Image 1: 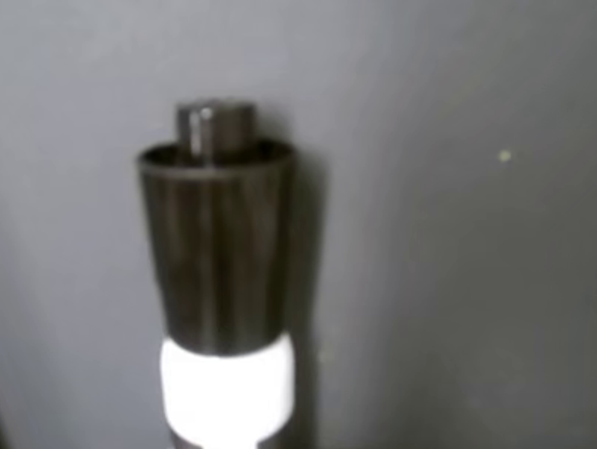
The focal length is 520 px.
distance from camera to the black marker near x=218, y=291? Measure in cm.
5.9 cm.
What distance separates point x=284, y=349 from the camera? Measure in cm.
6.6 cm.
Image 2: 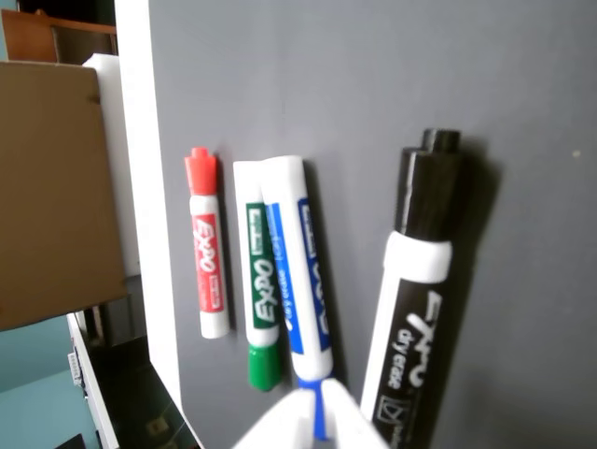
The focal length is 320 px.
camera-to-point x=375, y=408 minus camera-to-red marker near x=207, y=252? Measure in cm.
-10.5 cm.
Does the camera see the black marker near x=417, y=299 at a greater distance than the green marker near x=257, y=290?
No.
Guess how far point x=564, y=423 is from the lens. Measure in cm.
8.0 cm.
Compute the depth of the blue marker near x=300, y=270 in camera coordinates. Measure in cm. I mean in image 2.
13.4 cm.
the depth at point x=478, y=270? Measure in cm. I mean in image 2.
9.2 cm.
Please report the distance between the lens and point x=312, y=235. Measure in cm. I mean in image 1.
7.3 cm.
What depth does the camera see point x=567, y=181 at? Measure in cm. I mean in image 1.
6.8 cm.
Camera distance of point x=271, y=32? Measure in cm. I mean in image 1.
6.5 cm.
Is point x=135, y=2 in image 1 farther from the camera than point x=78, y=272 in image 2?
No.
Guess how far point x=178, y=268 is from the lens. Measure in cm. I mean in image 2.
31.0 cm.
